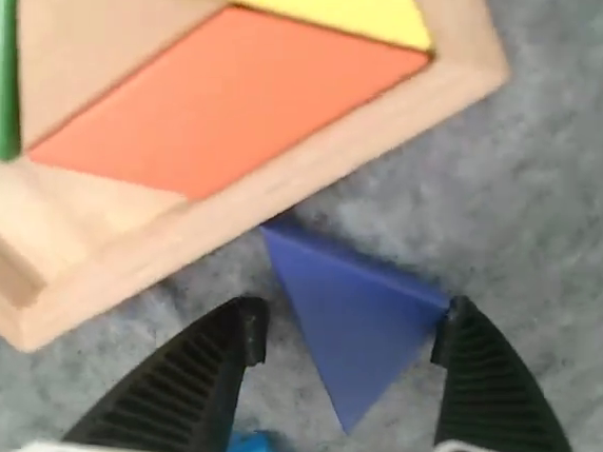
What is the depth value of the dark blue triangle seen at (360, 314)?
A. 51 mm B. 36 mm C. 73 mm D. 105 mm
D
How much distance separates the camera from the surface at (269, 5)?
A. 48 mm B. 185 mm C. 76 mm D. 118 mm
C
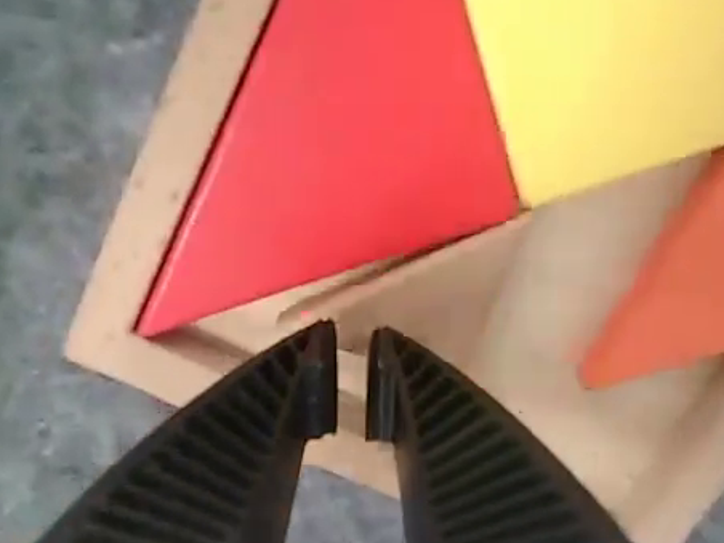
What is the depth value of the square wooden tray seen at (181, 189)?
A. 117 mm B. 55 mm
A
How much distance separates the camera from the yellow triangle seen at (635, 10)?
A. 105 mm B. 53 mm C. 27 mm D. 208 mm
A
